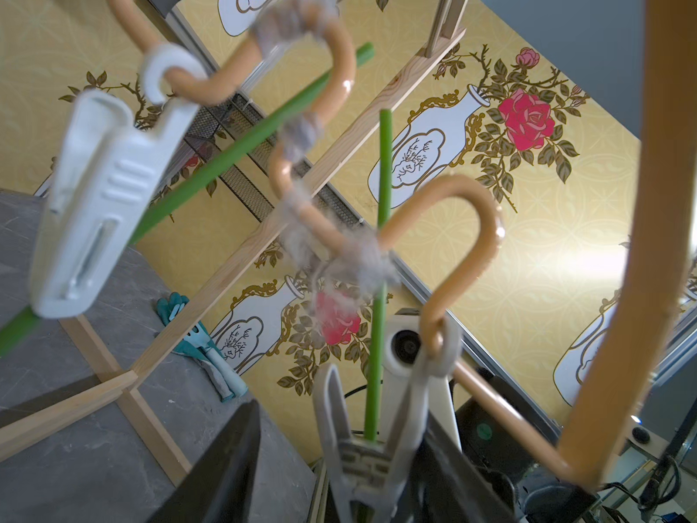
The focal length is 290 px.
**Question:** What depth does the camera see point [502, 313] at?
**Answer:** In this image, the depth of point [502, 313] is roughly 66.3 cm.

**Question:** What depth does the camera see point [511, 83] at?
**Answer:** In this image, the depth of point [511, 83] is roughly 67.3 cm.

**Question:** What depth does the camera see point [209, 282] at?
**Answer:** In this image, the depth of point [209, 282] is roughly 35.3 cm.

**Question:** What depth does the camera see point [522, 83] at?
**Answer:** In this image, the depth of point [522, 83] is roughly 67.2 cm.

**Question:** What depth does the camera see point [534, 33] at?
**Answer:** In this image, the depth of point [534, 33] is roughly 67.4 cm.

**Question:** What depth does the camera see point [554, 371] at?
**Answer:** In this image, the depth of point [554, 371] is roughly 65.7 cm.

